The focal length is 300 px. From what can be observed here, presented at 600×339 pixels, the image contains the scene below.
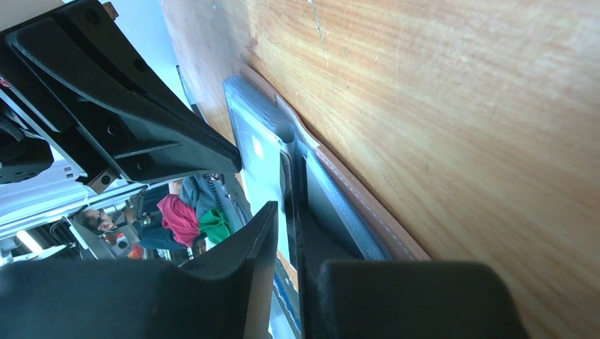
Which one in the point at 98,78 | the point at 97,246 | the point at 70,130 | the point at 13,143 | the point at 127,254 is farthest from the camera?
the point at 127,254

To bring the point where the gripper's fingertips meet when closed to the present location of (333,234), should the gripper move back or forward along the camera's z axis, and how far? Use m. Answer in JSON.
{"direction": "back", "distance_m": 0.038}

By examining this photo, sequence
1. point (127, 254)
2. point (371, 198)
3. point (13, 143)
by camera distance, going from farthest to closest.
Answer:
point (127, 254), point (13, 143), point (371, 198)

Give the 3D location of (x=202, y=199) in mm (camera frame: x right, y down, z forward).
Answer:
(-285, 95, 917)

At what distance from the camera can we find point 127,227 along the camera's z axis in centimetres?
95.1

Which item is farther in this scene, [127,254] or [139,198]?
[127,254]

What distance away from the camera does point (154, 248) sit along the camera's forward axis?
3.397 ft

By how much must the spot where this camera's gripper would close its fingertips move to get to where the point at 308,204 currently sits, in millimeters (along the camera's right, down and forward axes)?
(11, -4, -18)

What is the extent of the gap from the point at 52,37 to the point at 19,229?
2.882 ft

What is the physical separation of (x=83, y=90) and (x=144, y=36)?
24.83 inches

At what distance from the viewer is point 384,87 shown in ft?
0.240

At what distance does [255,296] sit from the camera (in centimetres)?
7.6

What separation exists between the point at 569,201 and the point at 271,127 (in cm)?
10.1

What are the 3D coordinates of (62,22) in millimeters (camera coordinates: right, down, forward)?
(-122, -76, 157)

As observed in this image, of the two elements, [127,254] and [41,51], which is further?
[127,254]

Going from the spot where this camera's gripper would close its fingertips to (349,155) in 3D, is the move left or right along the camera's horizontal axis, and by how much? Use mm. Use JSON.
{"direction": "right", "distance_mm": 23}

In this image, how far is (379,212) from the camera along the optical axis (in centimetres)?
8.9

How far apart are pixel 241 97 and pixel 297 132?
0.143 feet

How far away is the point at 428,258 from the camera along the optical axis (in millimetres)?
78

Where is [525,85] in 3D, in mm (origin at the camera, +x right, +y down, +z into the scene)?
(33, -12, 44)

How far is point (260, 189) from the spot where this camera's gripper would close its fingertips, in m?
0.035

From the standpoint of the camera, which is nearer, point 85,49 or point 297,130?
point 297,130

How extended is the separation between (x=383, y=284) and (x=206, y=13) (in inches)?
9.96

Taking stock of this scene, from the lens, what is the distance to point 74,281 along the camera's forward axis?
0.032m

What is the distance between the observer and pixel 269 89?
149mm

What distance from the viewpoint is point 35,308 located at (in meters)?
0.030

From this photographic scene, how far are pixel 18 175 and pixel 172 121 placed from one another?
0.184 metres
